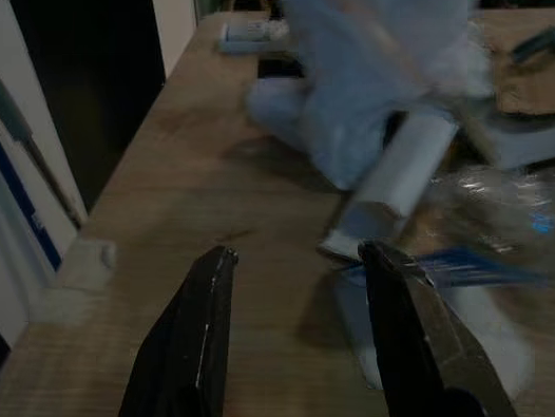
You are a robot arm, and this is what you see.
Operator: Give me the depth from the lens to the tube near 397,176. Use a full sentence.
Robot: Measured from the camera, the tube near 397,176 is 22.1 cm away.
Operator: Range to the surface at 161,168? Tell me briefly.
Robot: The scene depth at the surface at 161,168 is 27.9 cm.
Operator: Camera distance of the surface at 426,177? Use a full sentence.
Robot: The photo places the surface at 426,177 at a depth of 22.7 cm.
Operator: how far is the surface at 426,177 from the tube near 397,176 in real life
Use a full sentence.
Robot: The straight-line distance between the tube near 397,176 and the surface at 426,177 is 1.8 cm.
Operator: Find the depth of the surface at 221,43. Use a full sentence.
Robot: The distance from the camera to the surface at 221,43 is 49.1 cm.
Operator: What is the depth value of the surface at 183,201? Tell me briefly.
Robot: The depth of the surface at 183,201 is 25.1 cm.
